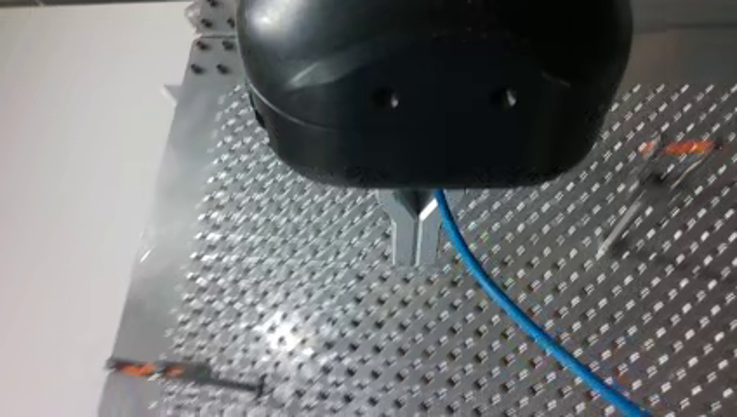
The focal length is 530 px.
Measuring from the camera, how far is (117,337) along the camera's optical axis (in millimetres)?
468

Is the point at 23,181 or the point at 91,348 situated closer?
the point at 91,348

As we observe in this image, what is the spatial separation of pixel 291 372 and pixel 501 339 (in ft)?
0.560

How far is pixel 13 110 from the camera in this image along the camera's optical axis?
625 mm

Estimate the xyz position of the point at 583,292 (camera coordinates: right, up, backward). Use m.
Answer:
(0.166, -0.057, -0.418)

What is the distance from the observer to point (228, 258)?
48.1 cm

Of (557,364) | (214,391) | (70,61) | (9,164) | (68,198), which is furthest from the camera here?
(70,61)

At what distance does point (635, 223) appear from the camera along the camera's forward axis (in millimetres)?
431

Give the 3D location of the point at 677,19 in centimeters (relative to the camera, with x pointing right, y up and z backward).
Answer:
(28.5, 18.7, -49.6)

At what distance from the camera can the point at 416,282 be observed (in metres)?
0.442

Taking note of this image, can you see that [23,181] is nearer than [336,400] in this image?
No

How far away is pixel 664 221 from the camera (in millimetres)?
428

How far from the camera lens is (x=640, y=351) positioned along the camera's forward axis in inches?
15.54

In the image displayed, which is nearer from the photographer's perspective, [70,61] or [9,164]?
[9,164]

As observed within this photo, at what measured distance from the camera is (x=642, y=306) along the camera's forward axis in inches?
16.00

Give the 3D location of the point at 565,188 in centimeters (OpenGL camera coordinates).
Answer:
(16.4, 2.7, -45.2)

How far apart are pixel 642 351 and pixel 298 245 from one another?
28.8 centimetres

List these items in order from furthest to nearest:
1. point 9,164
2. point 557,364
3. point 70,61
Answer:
point 70,61, point 9,164, point 557,364

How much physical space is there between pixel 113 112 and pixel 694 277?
23.44 inches

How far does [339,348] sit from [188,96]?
12.32 inches

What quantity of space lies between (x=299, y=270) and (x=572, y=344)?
0.757 ft

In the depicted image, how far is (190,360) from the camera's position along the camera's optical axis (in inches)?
17.72

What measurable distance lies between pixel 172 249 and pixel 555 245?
0.341 metres
